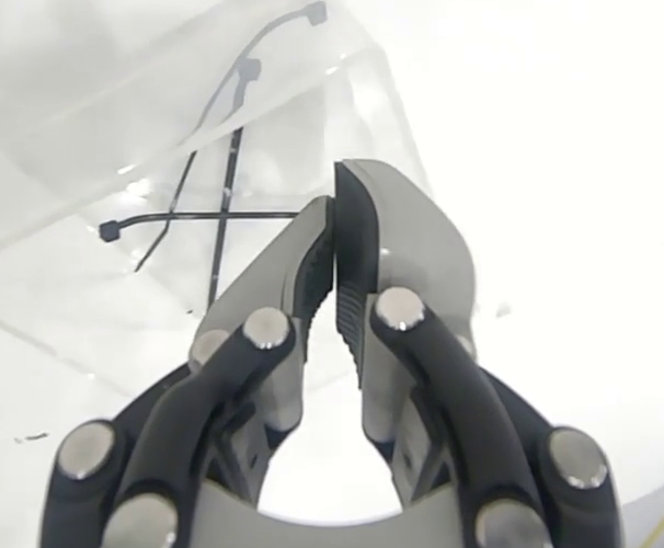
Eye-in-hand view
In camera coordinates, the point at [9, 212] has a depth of 0.131 m.
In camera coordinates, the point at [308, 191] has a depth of 0.151 m.
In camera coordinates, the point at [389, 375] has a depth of 0.086 m.
